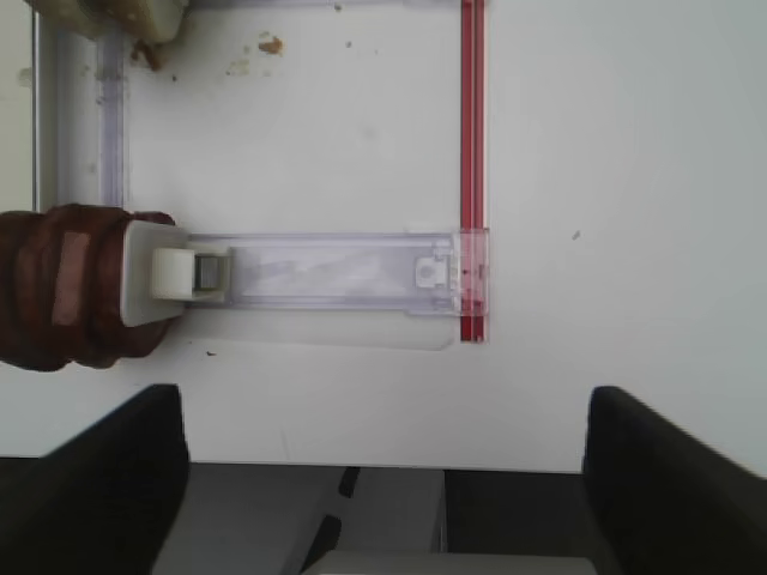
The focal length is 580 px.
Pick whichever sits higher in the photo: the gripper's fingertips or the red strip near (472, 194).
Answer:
The red strip near (472, 194)
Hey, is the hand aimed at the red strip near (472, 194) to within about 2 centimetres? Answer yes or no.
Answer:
No
